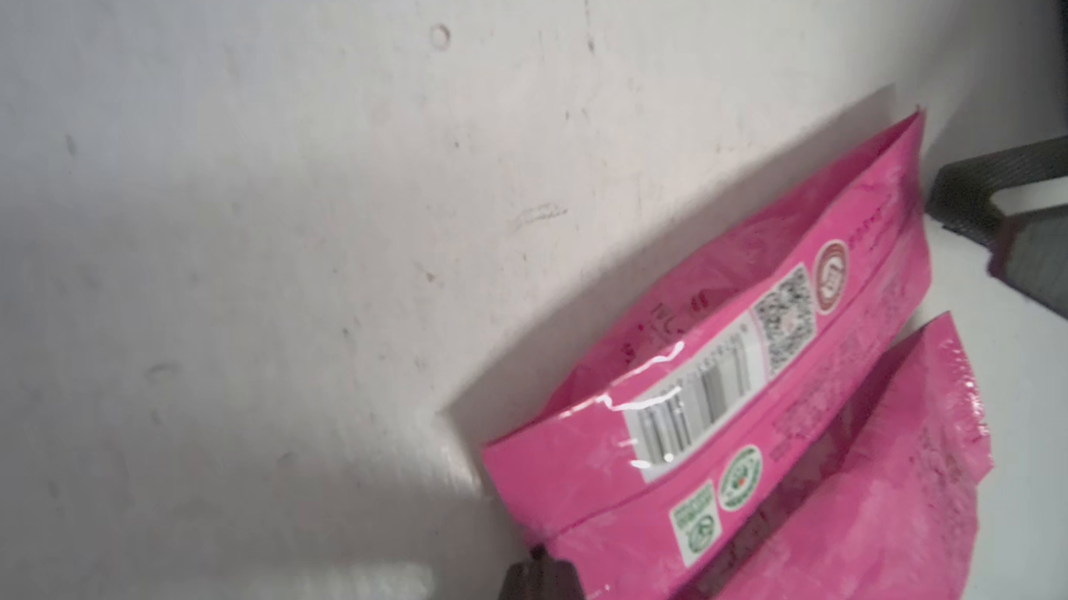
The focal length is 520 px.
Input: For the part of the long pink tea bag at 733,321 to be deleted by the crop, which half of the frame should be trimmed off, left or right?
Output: right
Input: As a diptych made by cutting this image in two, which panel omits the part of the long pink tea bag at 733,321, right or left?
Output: left
